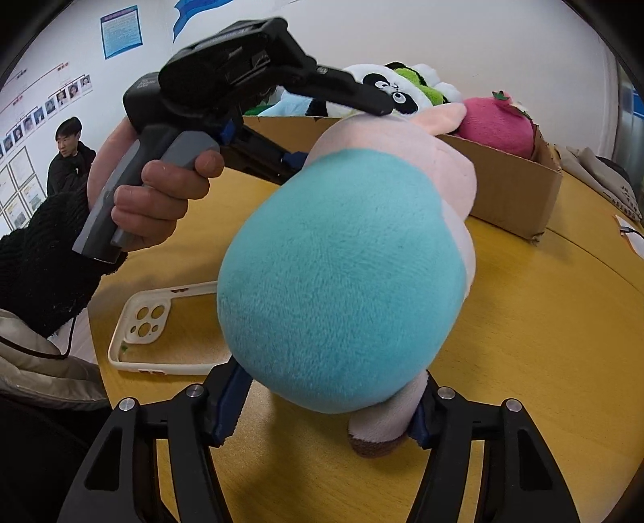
**Tell me if the light blue plush seen at 290,105 is farther away than the point at 334,438. Return a boolean.**
true

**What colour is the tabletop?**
Yellowish wood

**Of the two, the point at 267,121 and the plush pig seen at 342,258, which is closest to the camera?**
the plush pig seen at 342,258

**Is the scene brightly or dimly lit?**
The scene is brightly lit.

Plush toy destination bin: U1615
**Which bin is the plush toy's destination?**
The plush toy should go in bin U1615.

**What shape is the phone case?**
It is a rectangle with rounded corners.

